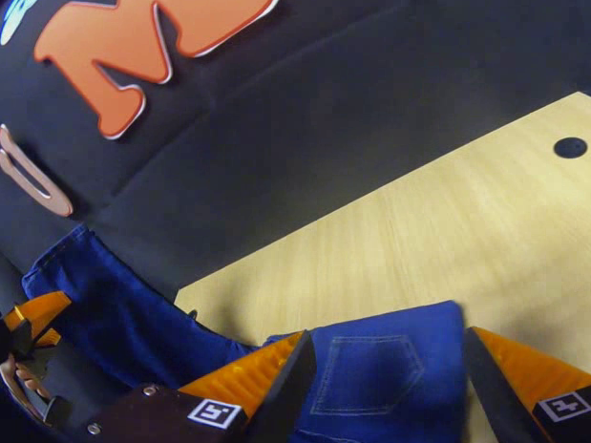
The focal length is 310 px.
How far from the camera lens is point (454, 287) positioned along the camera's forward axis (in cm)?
29.9

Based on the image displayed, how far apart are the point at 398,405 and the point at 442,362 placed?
0.207 feet

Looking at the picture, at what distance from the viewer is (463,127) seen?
407 millimetres

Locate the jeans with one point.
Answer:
[378,417]

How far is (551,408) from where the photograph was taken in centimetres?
4.9

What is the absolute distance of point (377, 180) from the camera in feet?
1.658

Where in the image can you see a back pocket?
(369,374)

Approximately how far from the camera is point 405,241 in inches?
15.86

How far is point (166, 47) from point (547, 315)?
568 mm

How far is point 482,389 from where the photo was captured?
0.095 m

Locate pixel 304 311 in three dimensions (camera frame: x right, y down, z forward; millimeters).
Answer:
(7, 156, 452)

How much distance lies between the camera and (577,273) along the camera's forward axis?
0.644 feet

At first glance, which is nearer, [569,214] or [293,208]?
[569,214]

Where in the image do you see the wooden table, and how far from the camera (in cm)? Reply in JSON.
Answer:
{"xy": [531, 235], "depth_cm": 26.2}

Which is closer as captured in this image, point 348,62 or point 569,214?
point 569,214

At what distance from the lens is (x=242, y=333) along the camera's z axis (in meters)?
0.521

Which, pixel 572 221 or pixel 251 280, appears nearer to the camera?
pixel 572 221

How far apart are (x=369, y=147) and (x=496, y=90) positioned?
229 mm

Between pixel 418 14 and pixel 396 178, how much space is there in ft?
1.016

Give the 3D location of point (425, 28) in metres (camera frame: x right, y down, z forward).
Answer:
(0.147, -0.284, 0.291)

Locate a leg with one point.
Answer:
(111,312)
